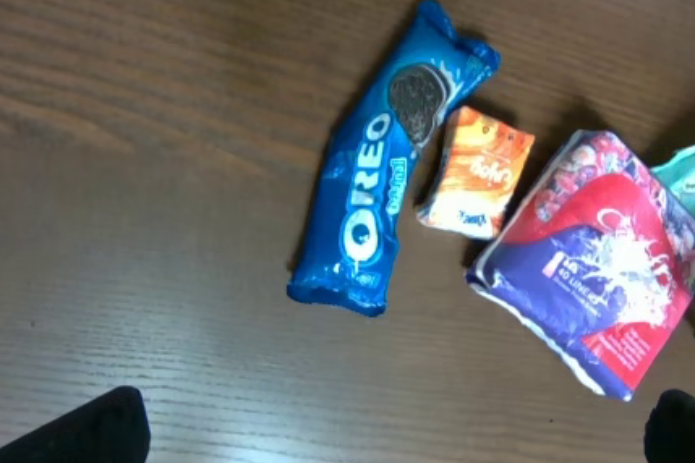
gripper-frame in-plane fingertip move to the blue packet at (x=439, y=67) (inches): 1.0 right, then 1.0 up
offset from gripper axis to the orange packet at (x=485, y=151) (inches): 2.1 right, then 0.9 down
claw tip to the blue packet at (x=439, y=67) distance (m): 0.248
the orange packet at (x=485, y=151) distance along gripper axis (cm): 23.4
